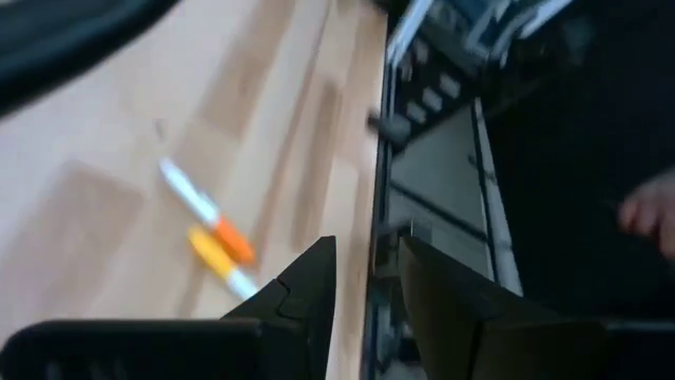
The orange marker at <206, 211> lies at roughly 232 mm from the camera.
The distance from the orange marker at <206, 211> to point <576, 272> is 2005 mm.
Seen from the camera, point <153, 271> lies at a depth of 207 mm.
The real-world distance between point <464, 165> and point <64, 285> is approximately 2335 mm.
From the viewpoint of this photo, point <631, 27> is 1831 mm away.
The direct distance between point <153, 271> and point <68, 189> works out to 69 mm.
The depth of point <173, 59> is 279 mm.
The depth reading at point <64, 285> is 180 mm.
